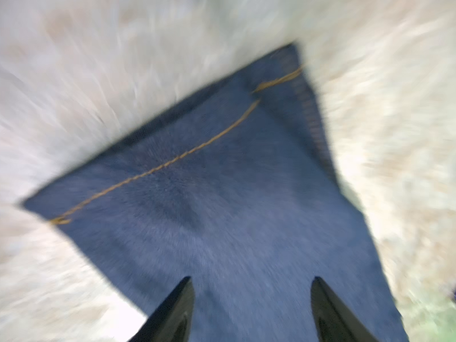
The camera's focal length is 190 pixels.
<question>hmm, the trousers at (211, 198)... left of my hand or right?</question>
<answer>left</answer>
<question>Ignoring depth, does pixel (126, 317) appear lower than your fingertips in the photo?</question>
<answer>yes</answer>
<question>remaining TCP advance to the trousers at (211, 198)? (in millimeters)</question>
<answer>approx. 45 mm</answer>
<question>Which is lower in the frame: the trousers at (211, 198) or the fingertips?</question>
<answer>the fingertips</answer>
